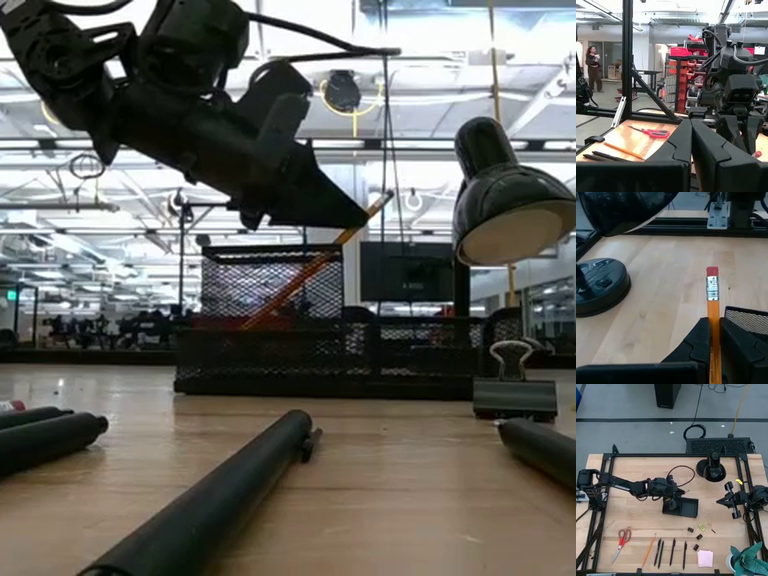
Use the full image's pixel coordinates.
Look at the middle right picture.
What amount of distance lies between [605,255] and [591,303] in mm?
180

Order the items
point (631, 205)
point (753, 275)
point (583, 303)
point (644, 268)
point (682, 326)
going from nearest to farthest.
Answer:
point (631, 205), point (682, 326), point (583, 303), point (753, 275), point (644, 268)

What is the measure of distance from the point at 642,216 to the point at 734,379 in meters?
0.193

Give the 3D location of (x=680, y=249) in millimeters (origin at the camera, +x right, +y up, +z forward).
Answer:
(22, 89, 422)

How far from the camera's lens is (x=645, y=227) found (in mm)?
488

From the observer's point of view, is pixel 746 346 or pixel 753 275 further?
pixel 753 275

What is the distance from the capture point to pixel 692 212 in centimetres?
55.6

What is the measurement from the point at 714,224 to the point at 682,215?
139 mm

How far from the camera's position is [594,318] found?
29.8cm

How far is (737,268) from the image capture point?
1.129ft

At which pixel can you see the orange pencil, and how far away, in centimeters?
[711, 321], 9.9 centimeters

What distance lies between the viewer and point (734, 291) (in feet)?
0.980

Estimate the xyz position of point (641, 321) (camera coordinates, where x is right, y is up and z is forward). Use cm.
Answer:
(-4.4, -5.1, 28.1)

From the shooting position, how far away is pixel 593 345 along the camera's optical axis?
262 millimetres

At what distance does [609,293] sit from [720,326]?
0.784 ft

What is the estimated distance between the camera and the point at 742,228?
42.5 centimetres

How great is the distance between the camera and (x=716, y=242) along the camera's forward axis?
42.6 cm

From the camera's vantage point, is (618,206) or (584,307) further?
(584,307)
